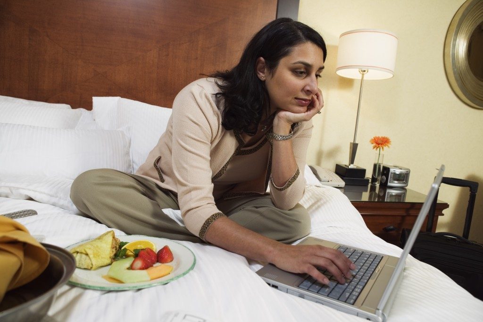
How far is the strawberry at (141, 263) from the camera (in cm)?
77.3
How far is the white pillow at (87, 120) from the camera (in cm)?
185.4
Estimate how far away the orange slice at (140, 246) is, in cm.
88.1
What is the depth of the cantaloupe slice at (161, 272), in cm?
76.8
